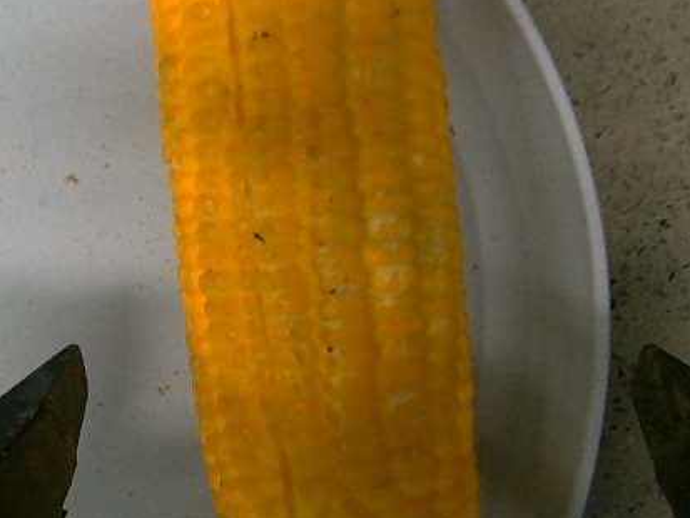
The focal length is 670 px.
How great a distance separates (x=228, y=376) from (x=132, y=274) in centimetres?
4.6

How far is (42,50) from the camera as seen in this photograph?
0.422 ft

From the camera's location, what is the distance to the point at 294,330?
0.294 ft

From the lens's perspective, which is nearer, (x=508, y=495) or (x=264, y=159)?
(x=264, y=159)

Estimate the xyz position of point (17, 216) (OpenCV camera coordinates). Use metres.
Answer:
(-0.065, -0.008, 0.127)

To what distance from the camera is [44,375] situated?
0.089 metres

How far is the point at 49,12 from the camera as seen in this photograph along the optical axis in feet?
0.423

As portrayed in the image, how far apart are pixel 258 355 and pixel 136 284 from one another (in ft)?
0.160

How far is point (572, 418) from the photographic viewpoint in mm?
122

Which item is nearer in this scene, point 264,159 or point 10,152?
point 264,159

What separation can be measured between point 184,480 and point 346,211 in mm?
70

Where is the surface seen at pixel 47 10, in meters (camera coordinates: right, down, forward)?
(-0.061, -0.051, 0.129)

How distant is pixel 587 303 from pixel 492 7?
2.19 inches

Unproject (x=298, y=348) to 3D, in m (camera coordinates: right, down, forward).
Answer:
(-0.006, 0.012, 0.090)

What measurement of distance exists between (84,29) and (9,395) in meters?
0.080

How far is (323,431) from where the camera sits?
90 mm

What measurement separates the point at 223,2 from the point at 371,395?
59mm

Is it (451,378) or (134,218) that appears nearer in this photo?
(451,378)

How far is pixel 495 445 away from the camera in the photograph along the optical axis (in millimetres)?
130

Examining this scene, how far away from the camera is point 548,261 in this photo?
0.126 meters

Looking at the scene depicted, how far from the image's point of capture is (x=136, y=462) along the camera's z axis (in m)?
0.128
